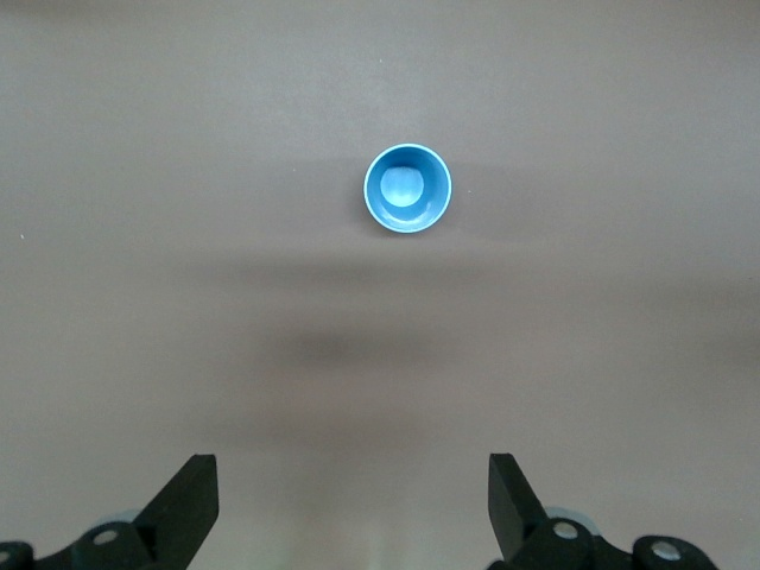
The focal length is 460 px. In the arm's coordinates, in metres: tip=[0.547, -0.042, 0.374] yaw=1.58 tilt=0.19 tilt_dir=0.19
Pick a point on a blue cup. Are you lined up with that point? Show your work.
Blue cup: pixel (406, 190)
Where the gripper would land: (361, 254)
Offset right in the image ≈ 0.052 m
Offset up in the image ≈ 0.071 m
Image right, in the arm's axes = (cos(yaw), sin(yaw)) = (cos(1.58), sin(1.58)) = (-0.009, 1.000)
Image up, in the arm's axes = (-sin(yaw), cos(yaw)) = (-1.000, -0.009)
Move = offset right · image right + offset up · image up = 0.052 · (-0.009, 1.000) + 0.071 · (-1.000, -0.009) = (-0.071, 0.051) m
New position = tip + move = (0.547, -0.042) + (-0.071, 0.051) = (0.476, 0.009) m
Length of the move = √((-0.071)² + 0.051²) = 0.087 m
Lined up (within 0.02 m)? 0.087 ≥ 0.02, so no
